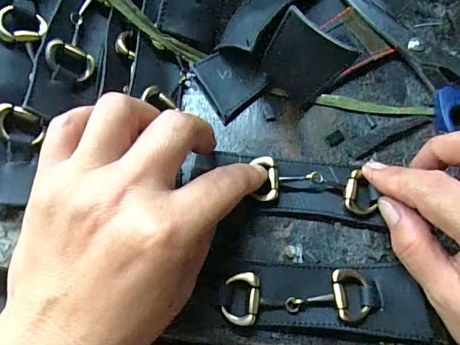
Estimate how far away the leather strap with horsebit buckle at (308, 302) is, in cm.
21.0
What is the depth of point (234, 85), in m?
0.251
